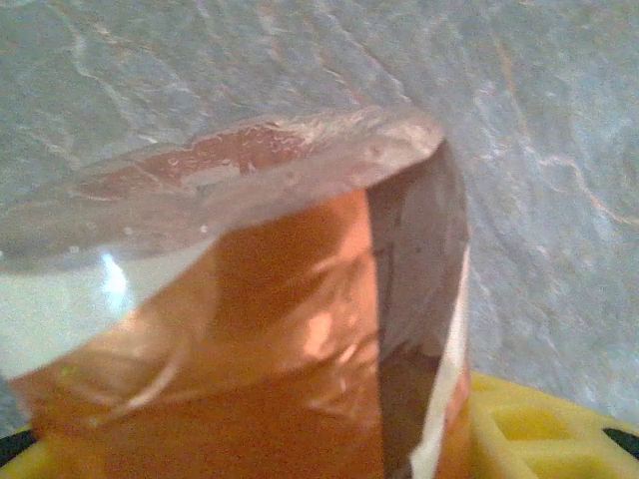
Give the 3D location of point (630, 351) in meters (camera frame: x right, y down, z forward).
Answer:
(0.231, 0.081, 0.284)

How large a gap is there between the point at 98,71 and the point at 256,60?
53 mm

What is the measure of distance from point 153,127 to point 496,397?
0.123m

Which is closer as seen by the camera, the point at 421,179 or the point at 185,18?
the point at 185,18

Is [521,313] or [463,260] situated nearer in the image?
[463,260]

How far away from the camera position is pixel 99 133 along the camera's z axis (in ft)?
0.397

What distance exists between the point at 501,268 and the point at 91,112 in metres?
0.202

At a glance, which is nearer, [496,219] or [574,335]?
[496,219]

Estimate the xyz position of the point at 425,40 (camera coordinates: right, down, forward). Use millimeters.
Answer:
(53, -95, 185)

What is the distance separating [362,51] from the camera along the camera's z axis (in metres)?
0.168

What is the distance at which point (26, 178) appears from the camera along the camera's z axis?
11.2 centimetres

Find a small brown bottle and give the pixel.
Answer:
(261,360)

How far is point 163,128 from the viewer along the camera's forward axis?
0.130m

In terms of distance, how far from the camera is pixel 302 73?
0.506 feet

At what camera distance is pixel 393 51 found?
0.579 feet

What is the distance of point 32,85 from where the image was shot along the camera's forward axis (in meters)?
0.113

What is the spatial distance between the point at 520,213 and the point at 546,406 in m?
0.178

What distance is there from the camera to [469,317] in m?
0.202
